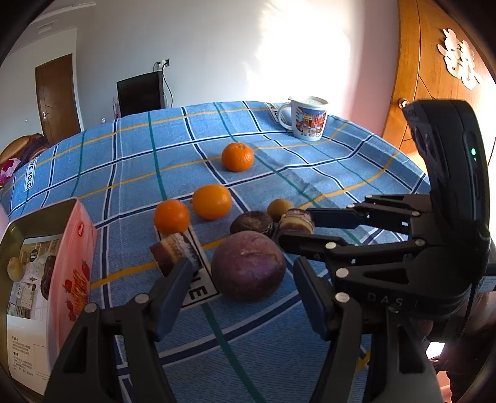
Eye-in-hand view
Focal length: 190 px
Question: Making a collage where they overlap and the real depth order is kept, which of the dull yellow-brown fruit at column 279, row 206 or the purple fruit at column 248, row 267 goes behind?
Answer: The dull yellow-brown fruit

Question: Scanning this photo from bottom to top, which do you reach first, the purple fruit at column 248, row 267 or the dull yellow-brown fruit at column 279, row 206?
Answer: The purple fruit

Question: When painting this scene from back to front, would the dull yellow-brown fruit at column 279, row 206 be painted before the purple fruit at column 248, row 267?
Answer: Yes

